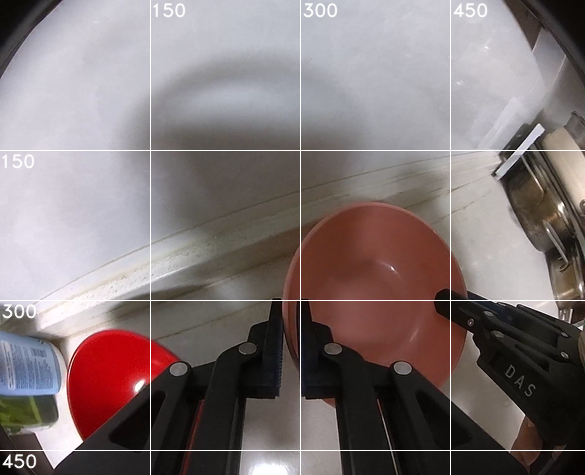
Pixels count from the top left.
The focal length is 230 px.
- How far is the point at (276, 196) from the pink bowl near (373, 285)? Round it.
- Approximately 3 inches.
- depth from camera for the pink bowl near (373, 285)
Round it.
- Maybe 6 inches.
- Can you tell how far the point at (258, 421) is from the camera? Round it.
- I'd say 5 inches.
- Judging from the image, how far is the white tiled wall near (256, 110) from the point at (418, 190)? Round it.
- 7 inches or so.
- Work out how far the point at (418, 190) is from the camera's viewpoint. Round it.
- 8 inches from the camera.
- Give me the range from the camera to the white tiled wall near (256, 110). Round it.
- It's 3 inches away.
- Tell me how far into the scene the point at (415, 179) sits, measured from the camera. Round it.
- 7 inches or so.
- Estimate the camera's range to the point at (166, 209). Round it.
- 4 inches or so.
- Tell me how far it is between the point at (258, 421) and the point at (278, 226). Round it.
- Somewhere around 6 inches.
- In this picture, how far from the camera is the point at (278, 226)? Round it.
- Its depth is about 6 inches.
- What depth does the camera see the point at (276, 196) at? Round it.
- Around 5 inches.
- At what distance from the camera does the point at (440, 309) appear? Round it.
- 5 inches or so.
